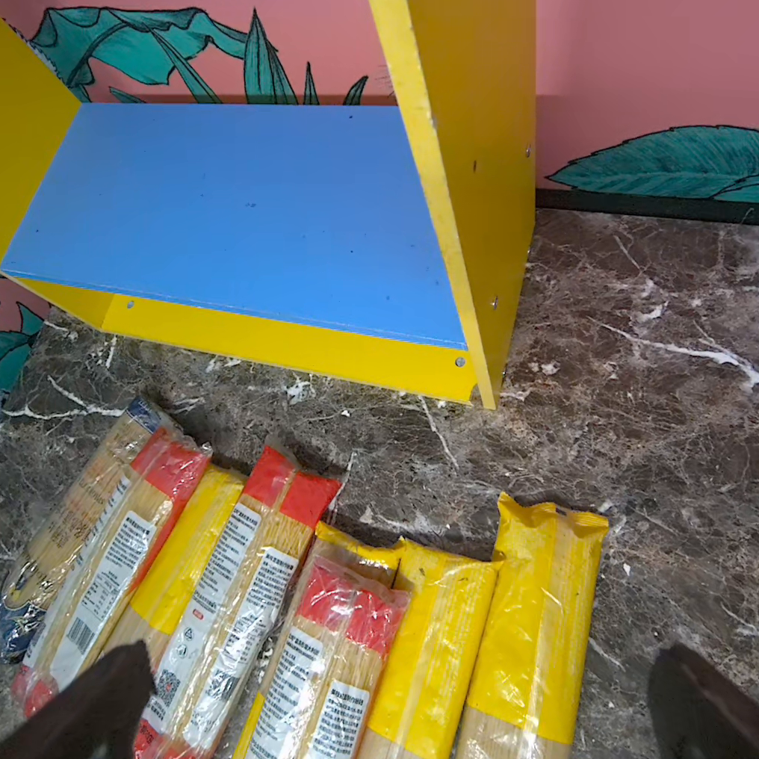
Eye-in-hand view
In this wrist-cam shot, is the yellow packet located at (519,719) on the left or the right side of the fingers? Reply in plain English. Confirmed: right.
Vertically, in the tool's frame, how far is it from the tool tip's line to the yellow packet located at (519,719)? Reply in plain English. Roughly 11.6 inches down.
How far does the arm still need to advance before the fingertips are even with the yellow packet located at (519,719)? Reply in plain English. 6.8 inches.
